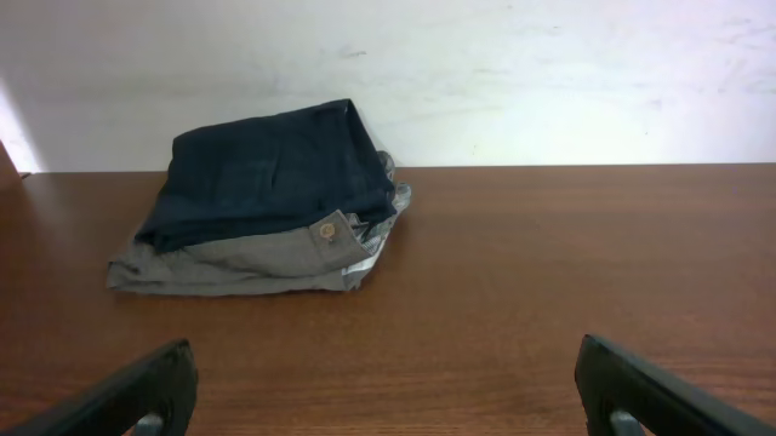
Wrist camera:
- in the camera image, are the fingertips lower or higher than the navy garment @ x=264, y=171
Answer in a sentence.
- The fingertips are lower in the camera image.
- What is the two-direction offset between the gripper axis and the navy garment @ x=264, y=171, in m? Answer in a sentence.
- Move the gripper 0.140 m to the left and 0.075 m down.
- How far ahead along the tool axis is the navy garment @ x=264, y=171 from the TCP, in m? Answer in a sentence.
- That'd be 0.351 m.
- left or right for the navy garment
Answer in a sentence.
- For the navy garment, it's left.
